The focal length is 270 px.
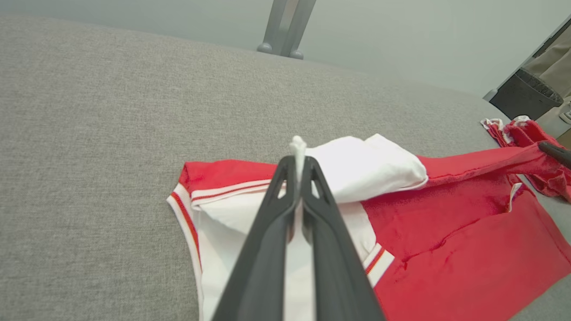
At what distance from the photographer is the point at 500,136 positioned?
1.396ft

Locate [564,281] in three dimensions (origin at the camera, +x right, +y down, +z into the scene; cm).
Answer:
(32.0, 14.0, 28.0)

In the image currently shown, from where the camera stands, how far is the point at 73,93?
222mm

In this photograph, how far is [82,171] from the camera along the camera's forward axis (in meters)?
0.18

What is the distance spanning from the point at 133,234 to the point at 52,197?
58 millimetres

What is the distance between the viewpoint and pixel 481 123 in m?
0.46

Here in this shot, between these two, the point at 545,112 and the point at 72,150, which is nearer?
the point at 72,150

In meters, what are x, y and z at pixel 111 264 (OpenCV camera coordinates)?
(-0.104, 0.062, 0.157)

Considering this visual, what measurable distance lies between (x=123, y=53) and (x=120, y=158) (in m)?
0.15

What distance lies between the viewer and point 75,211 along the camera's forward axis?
0.17 m

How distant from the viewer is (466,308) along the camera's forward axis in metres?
0.21

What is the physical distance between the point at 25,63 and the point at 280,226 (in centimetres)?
30.1

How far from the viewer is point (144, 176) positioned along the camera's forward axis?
0.641ft

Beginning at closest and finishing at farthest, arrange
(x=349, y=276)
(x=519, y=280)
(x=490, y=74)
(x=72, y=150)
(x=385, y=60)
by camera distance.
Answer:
(x=349, y=276) < (x=72, y=150) < (x=519, y=280) < (x=385, y=60) < (x=490, y=74)

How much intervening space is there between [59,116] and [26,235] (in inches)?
3.91

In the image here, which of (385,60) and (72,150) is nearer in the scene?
(72,150)

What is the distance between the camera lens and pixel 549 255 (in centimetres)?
28.9

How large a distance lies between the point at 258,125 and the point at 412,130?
218mm

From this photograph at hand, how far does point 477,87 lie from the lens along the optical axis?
1.03 m

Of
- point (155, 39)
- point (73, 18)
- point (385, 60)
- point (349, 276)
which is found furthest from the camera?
point (385, 60)

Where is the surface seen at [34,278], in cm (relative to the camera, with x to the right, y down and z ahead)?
(-13.9, 6.5, 14.2)

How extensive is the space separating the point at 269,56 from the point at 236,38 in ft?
0.98

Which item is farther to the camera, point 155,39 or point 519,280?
point 155,39
